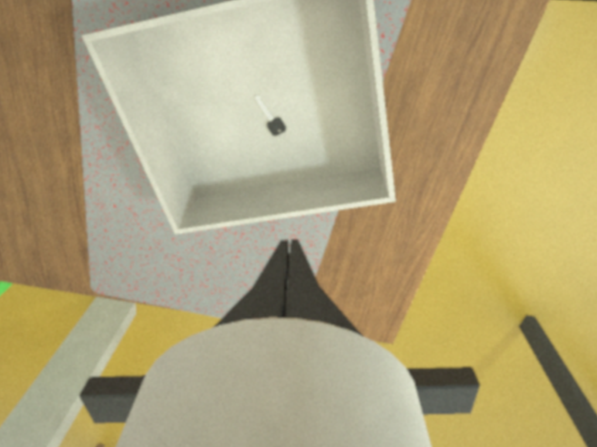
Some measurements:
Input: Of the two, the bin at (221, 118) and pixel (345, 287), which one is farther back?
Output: pixel (345, 287)
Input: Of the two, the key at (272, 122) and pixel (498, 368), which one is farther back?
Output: pixel (498, 368)
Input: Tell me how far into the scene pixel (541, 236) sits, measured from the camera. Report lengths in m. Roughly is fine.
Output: 1.49 meters
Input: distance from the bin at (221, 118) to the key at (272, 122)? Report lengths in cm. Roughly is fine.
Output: 6 centimeters
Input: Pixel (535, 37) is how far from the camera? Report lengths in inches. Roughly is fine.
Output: 41 inches
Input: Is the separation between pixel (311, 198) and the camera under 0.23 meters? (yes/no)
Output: no
